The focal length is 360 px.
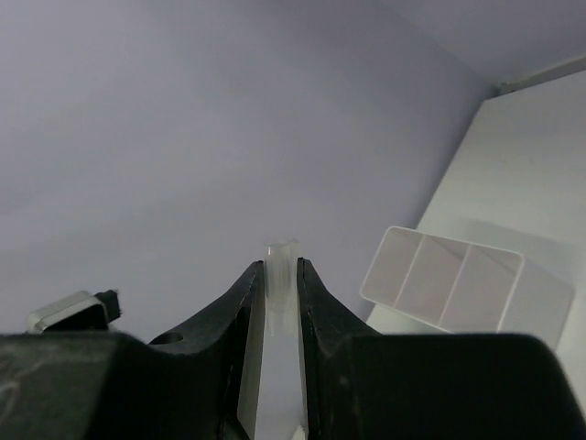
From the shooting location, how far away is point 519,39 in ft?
1.793

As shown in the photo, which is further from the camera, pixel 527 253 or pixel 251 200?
pixel 251 200

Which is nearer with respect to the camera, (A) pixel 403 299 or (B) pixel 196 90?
(A) pixel 403 299

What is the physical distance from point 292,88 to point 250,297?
1.837ft

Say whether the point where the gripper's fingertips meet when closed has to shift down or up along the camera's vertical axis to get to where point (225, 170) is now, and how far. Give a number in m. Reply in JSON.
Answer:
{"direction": "up", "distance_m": 0.106}

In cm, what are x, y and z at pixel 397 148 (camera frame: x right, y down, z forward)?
(18.7, -13.4, 65.6)

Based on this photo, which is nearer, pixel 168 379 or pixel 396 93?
pixel 168 379

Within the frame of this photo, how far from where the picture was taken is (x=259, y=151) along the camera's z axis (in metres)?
0.607

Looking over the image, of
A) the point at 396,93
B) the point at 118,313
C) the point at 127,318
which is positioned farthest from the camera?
the point at 396,93

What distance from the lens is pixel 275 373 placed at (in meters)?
0.662

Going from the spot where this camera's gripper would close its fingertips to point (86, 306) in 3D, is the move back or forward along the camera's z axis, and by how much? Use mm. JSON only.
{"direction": "forward", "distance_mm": 94}

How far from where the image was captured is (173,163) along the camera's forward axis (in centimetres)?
58.0

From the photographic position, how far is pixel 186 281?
60.6 centimetres

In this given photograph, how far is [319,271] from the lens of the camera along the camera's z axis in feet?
2.141

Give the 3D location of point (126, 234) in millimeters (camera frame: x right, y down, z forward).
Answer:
(-267, 18, 573)

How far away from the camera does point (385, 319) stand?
60.8 cm

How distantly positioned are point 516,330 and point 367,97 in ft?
1.478

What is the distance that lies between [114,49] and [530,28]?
61.4 centimetres

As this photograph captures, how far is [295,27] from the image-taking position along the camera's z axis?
1.957 feet

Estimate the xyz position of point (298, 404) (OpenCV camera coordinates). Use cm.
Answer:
(0.8, 34.3, 67.8)

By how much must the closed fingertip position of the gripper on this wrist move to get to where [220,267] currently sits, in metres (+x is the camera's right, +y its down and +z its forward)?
(-0.121, 0.056, 0.466)

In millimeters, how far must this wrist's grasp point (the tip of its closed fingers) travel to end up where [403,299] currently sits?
287

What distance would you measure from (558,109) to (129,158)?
0.618m

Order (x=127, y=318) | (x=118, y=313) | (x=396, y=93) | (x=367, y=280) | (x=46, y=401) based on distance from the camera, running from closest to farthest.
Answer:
(x=46, y=401) → (x=118, y=313) → (x=367, y=280) → (x=127, y=318) → (x=396, y=93)

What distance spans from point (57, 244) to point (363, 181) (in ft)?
1.673

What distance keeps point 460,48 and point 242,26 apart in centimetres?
37.9

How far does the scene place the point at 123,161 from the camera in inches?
22.03
